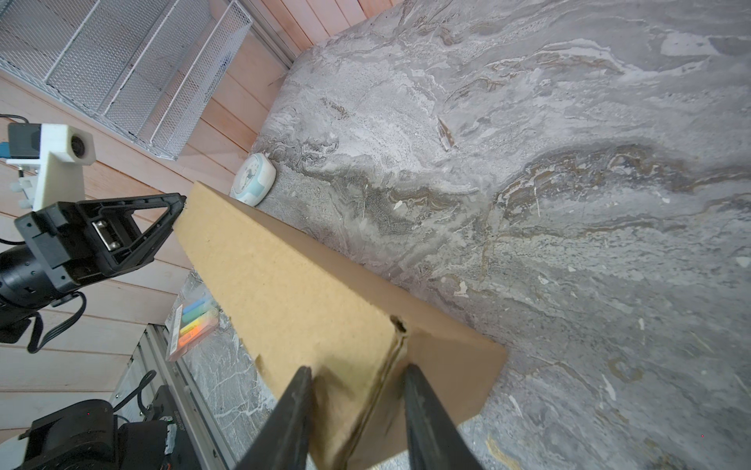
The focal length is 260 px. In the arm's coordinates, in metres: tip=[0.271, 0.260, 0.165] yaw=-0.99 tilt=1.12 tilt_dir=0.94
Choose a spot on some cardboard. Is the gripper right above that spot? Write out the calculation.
Cardboard: at (314, 312)
Where the gripper would land: (354, 379)
Error right in the image: about -0.016 m
Error up in the image: about 0.023 m
Image right, in the arm's axes = (cos(yaw), sin(yaw)) = (cos(-0.99), sin(-0.99)) = (0.549, -0.836)
Image up, in the arm's axes = (-sin(yaw), cos(yaw)) = (0.836, 0.549)
Move = error right * image right + error up * image up = -0.016 * (0.549, -0.836) + 0.023 * (0.836, 0.549) = (0.010, 0.026) m
New position = tip + move = (0.271, 0.260) + (0.010, 0.026) = (0.281, 0.286) m
Distance to move = sqrt(0.010^2 + 0.026^2) = 0.028 m
Lined up (within 0.02 m)? 0.028 >= 0.02, so no
